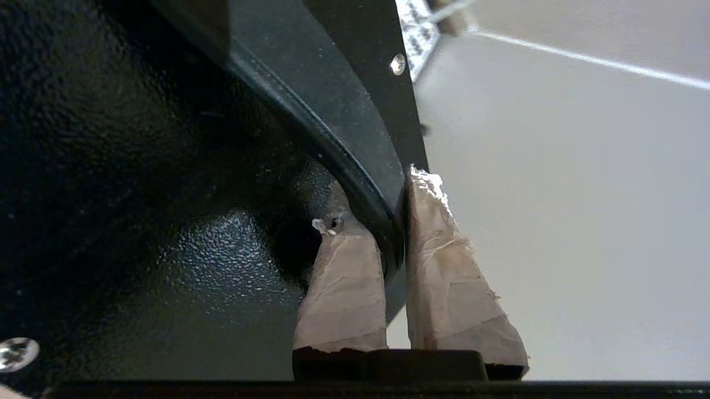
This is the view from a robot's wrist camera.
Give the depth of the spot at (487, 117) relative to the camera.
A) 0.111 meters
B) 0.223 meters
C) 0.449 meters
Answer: C) 0.449 meters
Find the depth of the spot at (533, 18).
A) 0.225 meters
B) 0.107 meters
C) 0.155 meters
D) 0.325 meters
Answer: D) 0.325 meters
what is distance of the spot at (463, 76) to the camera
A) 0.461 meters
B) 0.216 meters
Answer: A) 0.461 meters
